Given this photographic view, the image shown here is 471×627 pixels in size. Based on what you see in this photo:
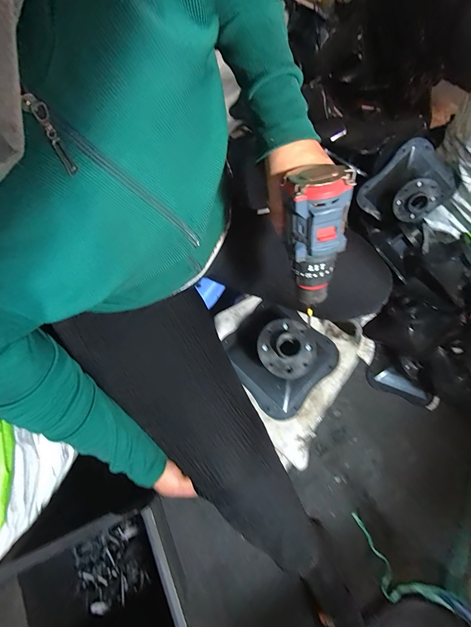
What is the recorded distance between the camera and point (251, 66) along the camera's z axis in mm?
306

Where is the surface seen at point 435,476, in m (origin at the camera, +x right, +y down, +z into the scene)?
(0.511, 0.418, 0.756)

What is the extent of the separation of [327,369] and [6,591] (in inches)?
25.05

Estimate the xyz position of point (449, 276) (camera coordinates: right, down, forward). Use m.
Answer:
(0.488, -0.083, 0.680)

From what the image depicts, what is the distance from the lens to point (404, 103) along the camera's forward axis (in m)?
1.057

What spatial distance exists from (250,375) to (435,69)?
1314mm

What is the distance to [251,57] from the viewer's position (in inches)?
11.86

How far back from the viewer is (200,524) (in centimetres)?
69.3

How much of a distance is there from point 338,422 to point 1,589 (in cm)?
72.5

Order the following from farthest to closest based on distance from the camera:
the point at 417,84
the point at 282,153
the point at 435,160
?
1. the point at 417,84
2. the point at 435,160
3. the point at 282,153

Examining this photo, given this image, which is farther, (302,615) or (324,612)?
(302,615)

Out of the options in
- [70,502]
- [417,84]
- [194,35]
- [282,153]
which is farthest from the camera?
[417,84]

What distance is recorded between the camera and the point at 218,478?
1.279 ft

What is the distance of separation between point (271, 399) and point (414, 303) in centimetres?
49.2

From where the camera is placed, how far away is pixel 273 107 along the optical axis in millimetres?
308

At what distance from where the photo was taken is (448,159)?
0.737 metres

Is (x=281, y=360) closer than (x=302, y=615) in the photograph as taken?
Yes

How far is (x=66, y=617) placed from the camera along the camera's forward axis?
55.8 centimetres

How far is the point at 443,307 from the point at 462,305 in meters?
0.038

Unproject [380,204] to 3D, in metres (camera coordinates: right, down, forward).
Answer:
(0.386, -0.289, 0.795)

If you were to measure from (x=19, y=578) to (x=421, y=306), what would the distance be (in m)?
0.984

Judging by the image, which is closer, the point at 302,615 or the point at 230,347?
the point at 230,347

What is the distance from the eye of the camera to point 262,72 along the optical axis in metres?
0.303
